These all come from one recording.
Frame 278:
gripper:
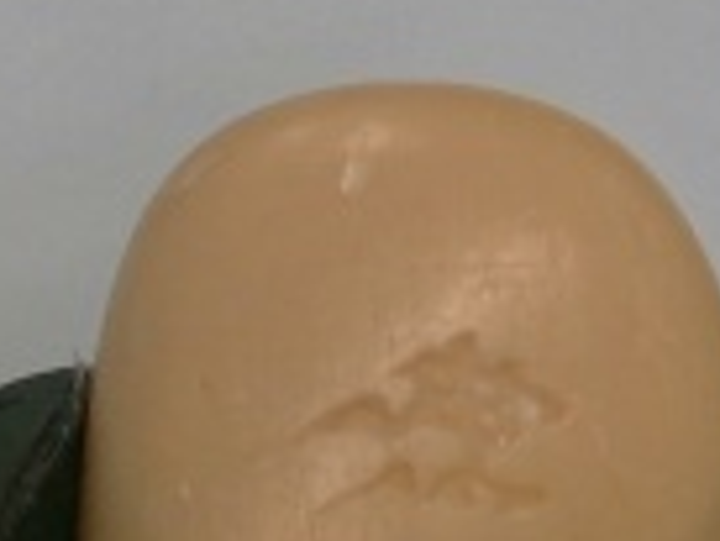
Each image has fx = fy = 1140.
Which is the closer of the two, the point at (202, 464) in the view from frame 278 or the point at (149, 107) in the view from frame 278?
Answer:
Measured from the camera, the closer of the point at (202, 464) in the view from frame 278 and the point at (149, 107) in the view from frame 278 is the point at (202, 464) in the view from frame 278.
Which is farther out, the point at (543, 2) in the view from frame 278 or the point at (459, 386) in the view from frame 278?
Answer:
Between the point at (543, 2) in the view from frame 278 and the point at (459, 386) in the view from frame 278, the more distant from the lens is the point at (543, 2) in the view from frame 278.
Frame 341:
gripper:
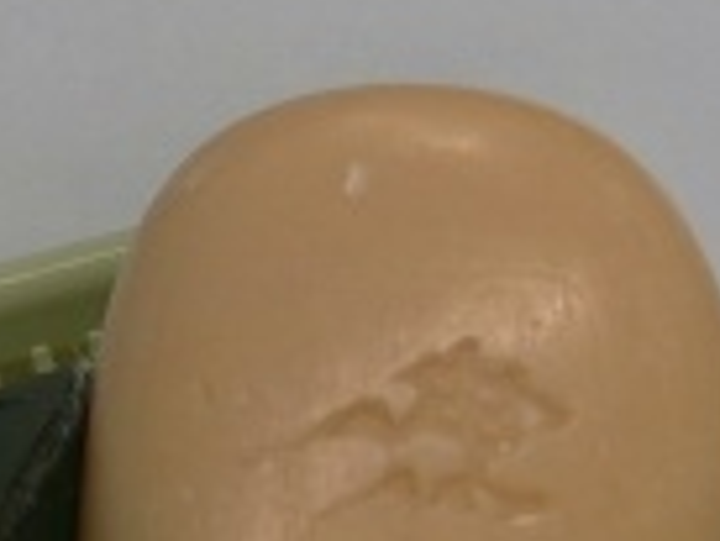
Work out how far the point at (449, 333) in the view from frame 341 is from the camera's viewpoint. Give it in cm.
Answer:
From the lens, the point at (449, 333) in the view from frame 341 is about 8.4 cm away.
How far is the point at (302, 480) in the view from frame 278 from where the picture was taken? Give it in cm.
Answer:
The point at (302, 480) in the view from frame 278 sits 7.9 cm from the camera.
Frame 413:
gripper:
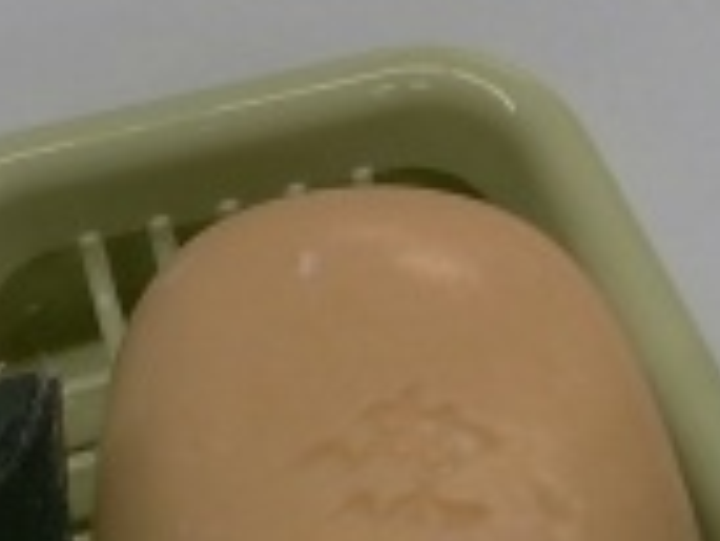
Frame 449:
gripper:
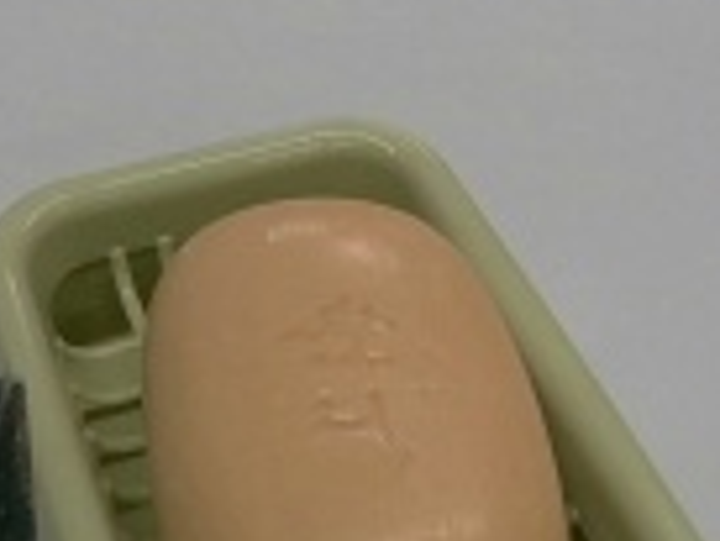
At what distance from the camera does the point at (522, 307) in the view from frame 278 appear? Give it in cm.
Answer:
From the look of it, the point at (522, 307) in the view from frame 278 is 8.6 cm from the camera.
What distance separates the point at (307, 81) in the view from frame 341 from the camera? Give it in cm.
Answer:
The distance from the camera to the point at (307, 81) in the view from frame 341 is 24.2 cm.
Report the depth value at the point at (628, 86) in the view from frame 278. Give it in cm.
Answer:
The point at (628, 86) in the view from frame 278 is at a depth of 26.1 cm.
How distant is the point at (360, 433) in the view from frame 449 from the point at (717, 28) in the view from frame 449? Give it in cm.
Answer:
The distance separating the point at (717, 28) in the view from frame 449 and the point at (360, 433) in the view from frame 449 is roughly 19.1 cm.
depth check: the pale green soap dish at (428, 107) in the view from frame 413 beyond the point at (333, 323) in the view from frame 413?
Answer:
Yes.
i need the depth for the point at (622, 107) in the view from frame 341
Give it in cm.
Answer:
The depth of the point at (622, 107) in the view from frame 341 is 24.4 cm.
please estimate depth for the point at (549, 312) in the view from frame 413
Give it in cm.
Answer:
Looking through the camera, the point at (549, 312) in the view from frame 413 is about 8.9 cm away.
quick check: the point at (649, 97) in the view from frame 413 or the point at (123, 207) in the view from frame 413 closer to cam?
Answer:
Between the point at (649, 97) in the view from frame 413 and the point at (123, 207) in the view from frame 413, the one that comes first in depth is the point at (123, 207) in the view from frame 413.
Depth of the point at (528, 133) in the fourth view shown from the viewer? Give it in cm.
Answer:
The camera sees the point at (528, 133) in the fourth view shown at a depth of 26.6 cm.
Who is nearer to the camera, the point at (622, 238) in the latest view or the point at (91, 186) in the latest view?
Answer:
Of the point at (622, 238) in the latest view and the point at (91, 186) in the latest view, the lower depth value goes to the point at (91, 186) in the latest view.
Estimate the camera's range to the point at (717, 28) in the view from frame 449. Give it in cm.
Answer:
The depth of the point at (717, 28) in the view from frame 449 is 29.9 cm.
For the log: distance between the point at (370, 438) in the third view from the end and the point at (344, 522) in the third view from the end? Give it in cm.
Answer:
The segment joining the point at (370, 438) in the third view from the end and the point at (344, 522) in the third view from the end has a length of 0.6 cm.
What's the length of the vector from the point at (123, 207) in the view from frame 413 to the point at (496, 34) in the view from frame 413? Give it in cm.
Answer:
The distance from the point at (123, 207) in the view from frame 413 to the point at (496, 34) in the view from frame 413 is 7.7 cm.
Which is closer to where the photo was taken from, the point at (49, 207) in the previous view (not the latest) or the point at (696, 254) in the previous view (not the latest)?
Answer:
Of the point at (49, 207) in the previous view (not the latest) and the point at (696, 254) in the previous view (not the latest), the camera is closer to the point at (49, 207) in the previous view (not the latest).
